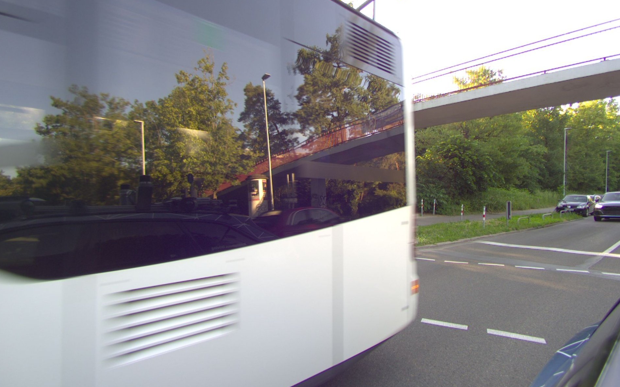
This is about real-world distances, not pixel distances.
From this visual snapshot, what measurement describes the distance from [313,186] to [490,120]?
2528 cm

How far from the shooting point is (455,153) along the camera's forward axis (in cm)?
2141

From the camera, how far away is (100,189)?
1263 mm

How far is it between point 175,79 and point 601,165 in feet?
203

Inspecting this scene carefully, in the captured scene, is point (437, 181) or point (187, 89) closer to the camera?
point (187, 89)

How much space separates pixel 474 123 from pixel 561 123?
96.1 ft

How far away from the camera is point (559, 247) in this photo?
8888 millimetres

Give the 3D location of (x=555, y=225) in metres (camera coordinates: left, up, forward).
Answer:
(-11.43, -1.43, 15.24)

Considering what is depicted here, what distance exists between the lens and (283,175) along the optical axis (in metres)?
1.86

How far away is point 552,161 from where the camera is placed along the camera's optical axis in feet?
125

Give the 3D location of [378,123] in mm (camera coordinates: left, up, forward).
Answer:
(-4013, 3977, 19109)

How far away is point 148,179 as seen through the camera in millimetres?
1392

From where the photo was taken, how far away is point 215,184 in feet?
5.25

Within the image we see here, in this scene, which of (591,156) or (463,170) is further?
(591,156)

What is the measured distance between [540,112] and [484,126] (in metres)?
29.7

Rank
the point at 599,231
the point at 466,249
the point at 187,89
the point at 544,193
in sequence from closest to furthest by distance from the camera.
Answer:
the point at 187,89, the point at 466,249, the point at 599,231, the point at 544,193

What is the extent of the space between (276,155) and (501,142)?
959 inches

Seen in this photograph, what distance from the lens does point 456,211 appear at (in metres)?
19.5

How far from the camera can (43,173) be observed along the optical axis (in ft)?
3.59

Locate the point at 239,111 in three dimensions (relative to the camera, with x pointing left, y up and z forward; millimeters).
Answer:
(388, 435, 1775)

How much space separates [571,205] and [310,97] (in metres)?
25.3

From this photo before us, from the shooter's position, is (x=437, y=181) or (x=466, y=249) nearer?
(x=466, y=249)

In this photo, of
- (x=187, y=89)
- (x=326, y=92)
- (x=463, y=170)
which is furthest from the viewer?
(x=463, y=170)
